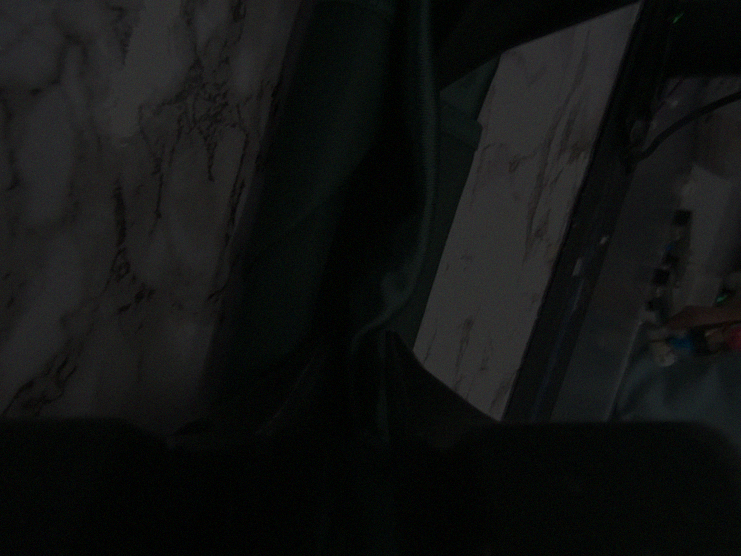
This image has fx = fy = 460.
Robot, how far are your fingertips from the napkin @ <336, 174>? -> 2.3 in.
